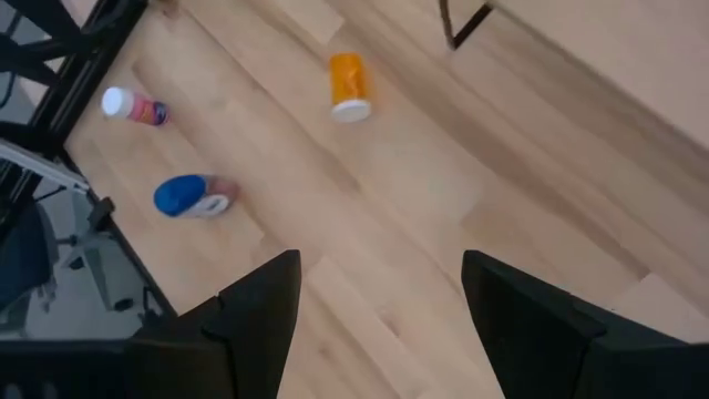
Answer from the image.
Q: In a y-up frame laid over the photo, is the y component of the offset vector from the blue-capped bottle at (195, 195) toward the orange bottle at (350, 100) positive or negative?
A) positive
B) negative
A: A)
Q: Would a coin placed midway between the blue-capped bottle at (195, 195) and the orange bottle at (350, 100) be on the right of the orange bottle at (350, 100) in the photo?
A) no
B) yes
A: A)
